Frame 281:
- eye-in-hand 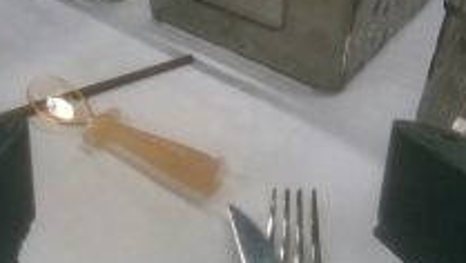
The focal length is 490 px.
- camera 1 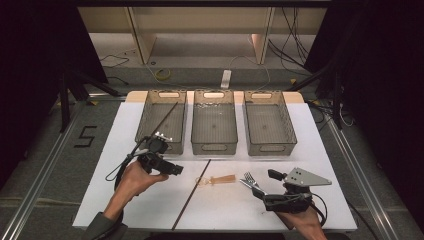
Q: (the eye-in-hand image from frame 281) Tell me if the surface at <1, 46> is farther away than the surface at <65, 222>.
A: yep
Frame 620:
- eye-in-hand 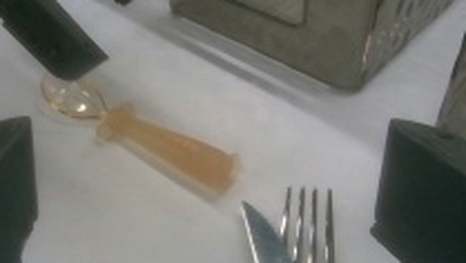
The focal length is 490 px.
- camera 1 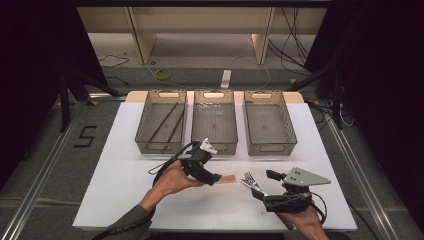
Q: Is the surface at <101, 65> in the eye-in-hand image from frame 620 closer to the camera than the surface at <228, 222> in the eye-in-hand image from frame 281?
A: nope
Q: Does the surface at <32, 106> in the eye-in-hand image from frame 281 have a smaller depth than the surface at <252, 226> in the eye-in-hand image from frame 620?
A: nope
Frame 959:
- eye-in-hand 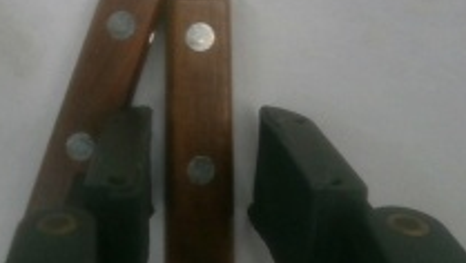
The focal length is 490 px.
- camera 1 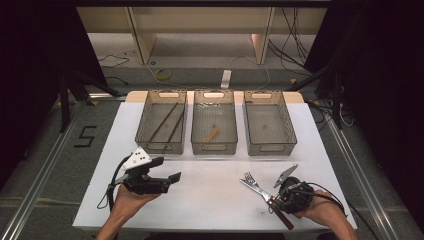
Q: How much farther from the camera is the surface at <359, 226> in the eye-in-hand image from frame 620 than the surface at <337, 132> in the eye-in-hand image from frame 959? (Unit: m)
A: 0.106 m
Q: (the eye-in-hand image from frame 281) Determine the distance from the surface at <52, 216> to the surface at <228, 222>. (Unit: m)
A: about 0.085 m
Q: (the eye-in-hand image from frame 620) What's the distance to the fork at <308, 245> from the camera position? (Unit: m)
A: about 0.216 m
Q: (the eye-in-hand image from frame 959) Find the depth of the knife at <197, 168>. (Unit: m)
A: about 0.090 m
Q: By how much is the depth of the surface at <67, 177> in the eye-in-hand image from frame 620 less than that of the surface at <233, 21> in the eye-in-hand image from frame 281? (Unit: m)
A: 0.050 m
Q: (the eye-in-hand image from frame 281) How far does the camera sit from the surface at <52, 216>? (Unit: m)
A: about 0.228 m
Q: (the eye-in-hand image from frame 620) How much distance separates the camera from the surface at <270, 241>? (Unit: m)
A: about 0.211 m
